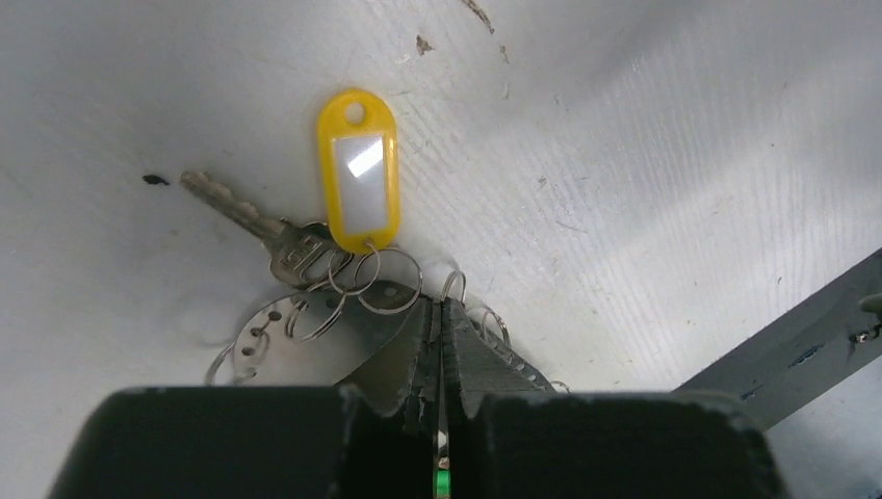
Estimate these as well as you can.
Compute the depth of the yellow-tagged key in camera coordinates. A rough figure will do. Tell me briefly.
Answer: Close to 123 millimetres.
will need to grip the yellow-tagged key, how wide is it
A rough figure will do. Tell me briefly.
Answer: Approximately 21 millimetres.
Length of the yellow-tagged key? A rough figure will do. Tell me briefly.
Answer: Somewhere around 48 millimetres.
